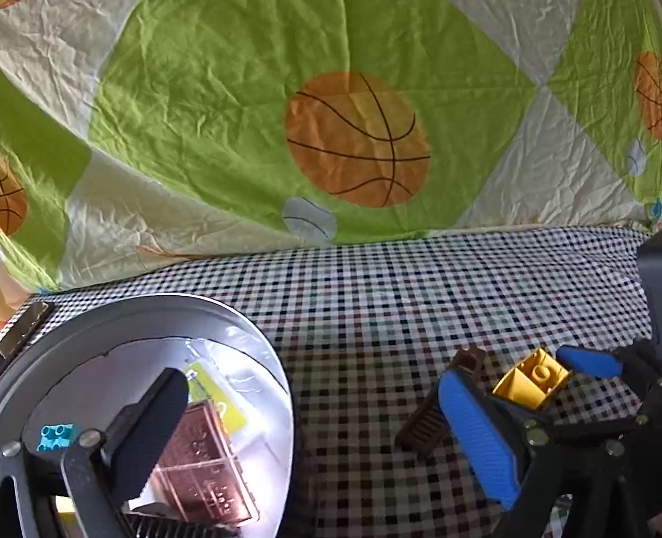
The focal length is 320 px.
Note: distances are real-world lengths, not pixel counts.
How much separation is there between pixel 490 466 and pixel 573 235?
445mm

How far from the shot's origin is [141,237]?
35.5 cm

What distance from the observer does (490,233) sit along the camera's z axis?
397 mm

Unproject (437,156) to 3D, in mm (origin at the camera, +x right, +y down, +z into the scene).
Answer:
(122, -128, 329)

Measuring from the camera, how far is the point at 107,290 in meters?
0.364

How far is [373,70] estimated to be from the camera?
10.57 inches

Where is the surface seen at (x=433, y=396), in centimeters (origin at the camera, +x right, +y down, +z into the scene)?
(6.9, 8.4, 19.1)

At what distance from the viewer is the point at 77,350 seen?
215 millimetres

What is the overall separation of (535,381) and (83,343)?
0.361 m

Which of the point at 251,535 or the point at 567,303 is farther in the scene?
the point at 567,303

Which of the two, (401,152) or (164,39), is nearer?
(164,39)

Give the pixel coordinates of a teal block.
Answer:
(56, 436)

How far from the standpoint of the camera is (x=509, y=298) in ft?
0.946

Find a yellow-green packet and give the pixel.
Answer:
[217, 394]

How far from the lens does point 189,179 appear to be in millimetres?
322

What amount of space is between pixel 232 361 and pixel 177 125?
0.787 feet

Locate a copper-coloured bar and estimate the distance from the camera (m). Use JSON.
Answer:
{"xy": [202, 468], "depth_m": 0.129}

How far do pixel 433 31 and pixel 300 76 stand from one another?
0.149 metres

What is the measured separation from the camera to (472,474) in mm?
151
